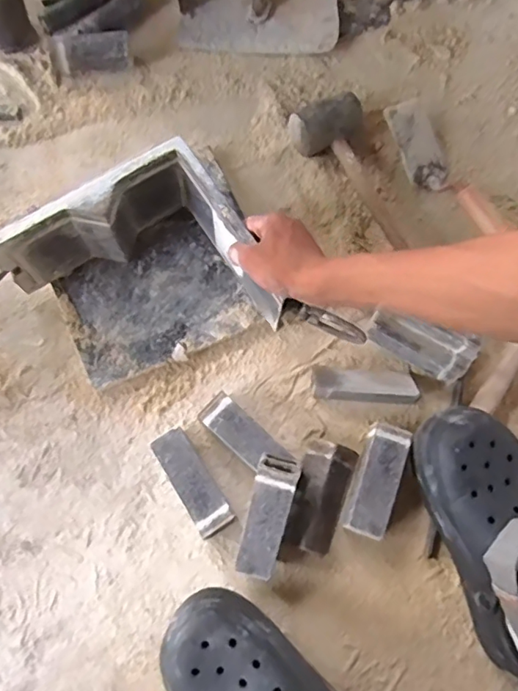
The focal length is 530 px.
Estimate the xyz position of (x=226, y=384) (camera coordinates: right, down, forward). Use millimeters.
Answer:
(-39, 46, 629)

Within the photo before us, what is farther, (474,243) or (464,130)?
(464,130)

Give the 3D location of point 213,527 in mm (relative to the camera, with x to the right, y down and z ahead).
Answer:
(-47, 185, 543)

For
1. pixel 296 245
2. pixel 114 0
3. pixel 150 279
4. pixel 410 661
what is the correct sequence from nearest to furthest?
pixel 296 245 < pixel 410 661 < pixel 150 279 < pixel 114 0

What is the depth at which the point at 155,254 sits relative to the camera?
2.150 ft

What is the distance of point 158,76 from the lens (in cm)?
74.0

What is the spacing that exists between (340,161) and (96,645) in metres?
0.625

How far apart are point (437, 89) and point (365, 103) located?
0.106 m

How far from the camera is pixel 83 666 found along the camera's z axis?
0.537m

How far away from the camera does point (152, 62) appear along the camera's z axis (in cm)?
74.6

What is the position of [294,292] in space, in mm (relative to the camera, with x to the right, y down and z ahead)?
(33, -50, 498)

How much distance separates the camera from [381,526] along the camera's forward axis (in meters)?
0.548

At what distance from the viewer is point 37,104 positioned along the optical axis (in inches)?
28.47

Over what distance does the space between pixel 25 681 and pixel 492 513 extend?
19.38 inches

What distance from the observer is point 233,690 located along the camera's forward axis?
47.2cm

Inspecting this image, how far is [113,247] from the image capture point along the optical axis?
610 mm

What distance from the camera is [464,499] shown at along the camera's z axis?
0.522 meters

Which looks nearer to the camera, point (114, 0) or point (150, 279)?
point (150, 279)

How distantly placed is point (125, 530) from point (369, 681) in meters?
0.296

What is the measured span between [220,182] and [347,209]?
167mm

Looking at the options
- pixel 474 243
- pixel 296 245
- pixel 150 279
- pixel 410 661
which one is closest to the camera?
pixel 474 243

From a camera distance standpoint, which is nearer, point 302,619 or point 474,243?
point 474,243

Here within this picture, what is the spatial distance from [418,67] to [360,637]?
733 mm
